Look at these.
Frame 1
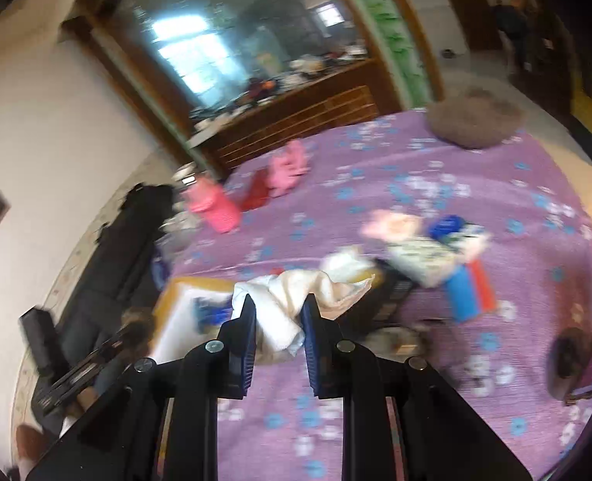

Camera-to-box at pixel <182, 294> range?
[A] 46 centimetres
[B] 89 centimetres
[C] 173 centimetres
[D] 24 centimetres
[A]
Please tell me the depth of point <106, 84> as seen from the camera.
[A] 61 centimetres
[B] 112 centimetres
[B]
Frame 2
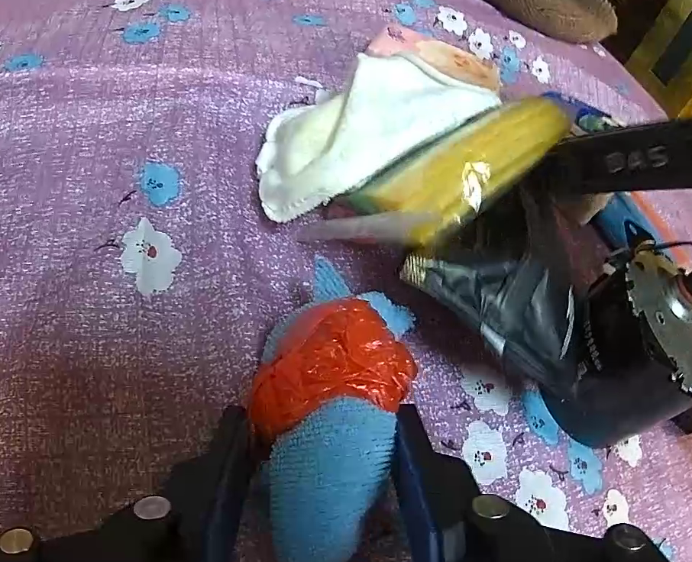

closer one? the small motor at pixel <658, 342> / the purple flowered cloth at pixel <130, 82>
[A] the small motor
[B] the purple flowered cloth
[A]
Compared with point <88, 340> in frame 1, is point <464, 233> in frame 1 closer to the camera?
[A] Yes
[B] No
[A]
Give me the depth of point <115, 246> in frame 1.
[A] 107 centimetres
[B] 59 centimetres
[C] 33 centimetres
[A]
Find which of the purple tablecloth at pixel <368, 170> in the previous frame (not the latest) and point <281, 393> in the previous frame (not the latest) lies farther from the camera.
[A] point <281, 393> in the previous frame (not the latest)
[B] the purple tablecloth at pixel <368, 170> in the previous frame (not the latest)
[B]
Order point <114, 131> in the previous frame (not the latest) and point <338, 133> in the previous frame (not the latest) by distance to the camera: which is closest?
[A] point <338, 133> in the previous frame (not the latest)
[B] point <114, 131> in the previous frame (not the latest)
[A]
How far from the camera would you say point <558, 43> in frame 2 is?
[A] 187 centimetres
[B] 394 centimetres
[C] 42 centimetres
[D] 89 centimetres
[C]
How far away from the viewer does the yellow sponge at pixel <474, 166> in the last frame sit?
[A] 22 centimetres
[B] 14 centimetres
[B]
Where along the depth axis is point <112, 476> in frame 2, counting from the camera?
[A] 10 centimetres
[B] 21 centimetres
[A]
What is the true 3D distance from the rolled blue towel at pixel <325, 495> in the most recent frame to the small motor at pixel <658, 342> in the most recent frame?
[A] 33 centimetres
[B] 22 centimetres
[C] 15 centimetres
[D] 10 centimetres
[D]
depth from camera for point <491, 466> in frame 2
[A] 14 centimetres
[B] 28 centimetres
[A]
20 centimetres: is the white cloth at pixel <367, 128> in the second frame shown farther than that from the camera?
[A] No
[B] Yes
[A]
